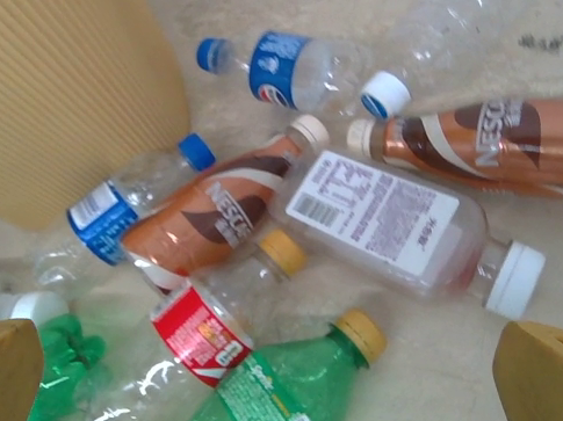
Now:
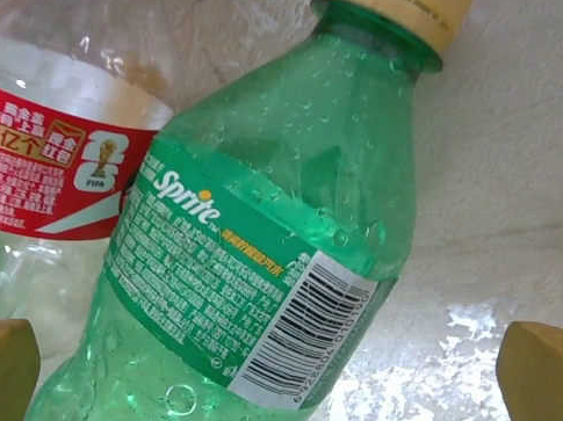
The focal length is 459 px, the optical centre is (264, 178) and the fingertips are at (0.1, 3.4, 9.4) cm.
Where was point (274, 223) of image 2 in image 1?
[292, 397]
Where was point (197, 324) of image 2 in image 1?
out of view
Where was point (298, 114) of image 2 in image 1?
[311, 362]
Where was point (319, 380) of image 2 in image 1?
out of view
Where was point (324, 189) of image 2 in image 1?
[312, 392]
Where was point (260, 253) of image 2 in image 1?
[283, 407]
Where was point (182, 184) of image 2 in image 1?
[262, 372]
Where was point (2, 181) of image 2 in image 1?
[194, 345]
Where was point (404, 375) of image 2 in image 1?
out of view
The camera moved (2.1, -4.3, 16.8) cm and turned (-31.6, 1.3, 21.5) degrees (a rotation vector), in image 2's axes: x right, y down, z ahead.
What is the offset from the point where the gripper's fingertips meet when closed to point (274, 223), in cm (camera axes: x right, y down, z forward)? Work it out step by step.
Match in image 1: (292, 397)
Lens distortion: small
With the camera's turn undone = (292, 397) rotated by (31.6, -1.3, -21.5) degrees = (306, 113)
Disparity in y = 113 − 223 = -110 px
Pixels from centre = 113 − 178 = -65 px
Depth = (focal length × move down − pixels from centre × move ahead) / disparity = (459 × (-4.3) − (-65) × 16.8) / (-110) = (-1973.7 − (-1092)) / (-110) = -881.7 / (-110) = 8.0 cm
Right of the camera = (x − centre x) × depth / focal length = (274 − 264) × 8.0 / 459 = 0.2 cm
Down from the camera = (y − centre y) × depth / focal length = (223 − 178) × 8.0 / 459 = 0.8 cm
Offset = (right, down, depth) − fingertips = (0.2, 0.8, 8.0) − (0.1, 3.4, 9.4) = (0.1, -2.6, -1.4) cm
If I closed now, would that point be between the fingertips? no
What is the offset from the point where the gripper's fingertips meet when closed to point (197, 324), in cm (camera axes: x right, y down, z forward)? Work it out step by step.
Match in image 1: out of view, so can't triangulate
Depth ≈ 8.4 cm
Right of the camera = (x − centre x) × depth / focal length = (197 − 264) × 8.4 / 459 = -1.2 cm
Down from the camera = (y − centre y) × depth / focal length = (324 − 178) × 8.4 / 459 = 2.7 cm
Offset = (right, down, depth) − fingertips = (-1.2, 2.7, 8.4) − (0.1, 3.4, 9.4) = (-1.3, -0.7, -1.0) cm
If I closed now, would that point be between the fingertips? maybe
